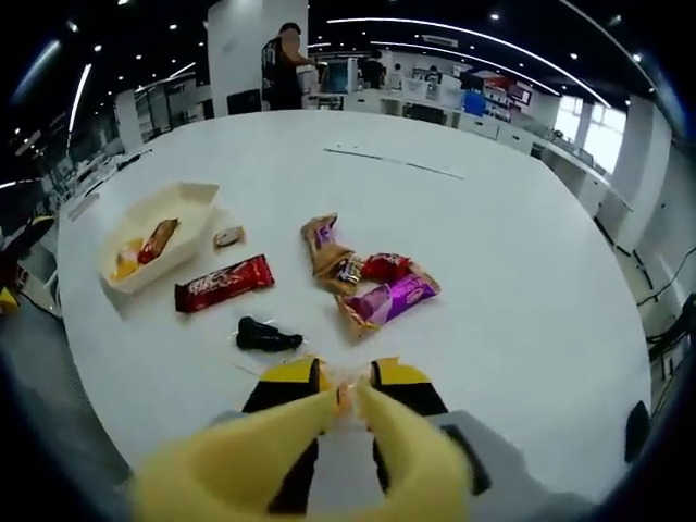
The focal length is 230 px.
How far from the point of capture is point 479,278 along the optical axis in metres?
0.205

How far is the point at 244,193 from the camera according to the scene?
1.046 ft

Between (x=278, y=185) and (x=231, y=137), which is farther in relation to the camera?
(x=231, y=137)

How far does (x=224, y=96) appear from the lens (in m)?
2.179

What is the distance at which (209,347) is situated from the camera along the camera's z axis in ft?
0.500

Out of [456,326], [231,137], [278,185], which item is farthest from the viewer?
[231,137]

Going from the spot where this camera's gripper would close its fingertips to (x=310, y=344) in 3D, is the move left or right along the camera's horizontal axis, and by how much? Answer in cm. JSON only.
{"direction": "left", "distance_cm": 3.6}

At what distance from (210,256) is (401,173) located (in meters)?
0.325

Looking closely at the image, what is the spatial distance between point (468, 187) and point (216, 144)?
693 millimetres

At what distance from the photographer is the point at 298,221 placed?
10.39 inches

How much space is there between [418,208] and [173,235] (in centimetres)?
32.7

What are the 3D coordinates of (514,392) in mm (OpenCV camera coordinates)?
(136, 102, 123)

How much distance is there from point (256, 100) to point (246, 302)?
2.857m

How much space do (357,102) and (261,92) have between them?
1174 mm

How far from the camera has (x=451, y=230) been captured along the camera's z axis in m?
0.260

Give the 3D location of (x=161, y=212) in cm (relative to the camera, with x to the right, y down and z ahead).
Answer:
(-29.5, -8.2, 28.0)

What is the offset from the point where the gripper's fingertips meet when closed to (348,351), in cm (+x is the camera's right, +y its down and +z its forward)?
(-0.8, 0.8, 3.0)

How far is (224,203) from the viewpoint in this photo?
0.298 meters

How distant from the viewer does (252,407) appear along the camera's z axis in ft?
0.211

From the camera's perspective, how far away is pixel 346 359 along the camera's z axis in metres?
0.153

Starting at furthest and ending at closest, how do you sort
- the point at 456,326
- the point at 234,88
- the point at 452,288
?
the point at 234,88 > the point at 452,288 > the point at 456,326

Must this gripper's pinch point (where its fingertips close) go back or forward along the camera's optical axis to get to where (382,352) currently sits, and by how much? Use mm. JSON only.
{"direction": "forward", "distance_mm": 29}

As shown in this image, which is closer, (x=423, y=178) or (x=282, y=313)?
(x=282, y=313)

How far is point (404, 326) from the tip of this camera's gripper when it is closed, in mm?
57

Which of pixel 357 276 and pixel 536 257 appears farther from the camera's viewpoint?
pixel 536 257

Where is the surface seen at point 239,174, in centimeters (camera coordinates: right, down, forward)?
(-19.1, -16.4, 37.2)

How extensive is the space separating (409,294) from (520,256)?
0.186 metres
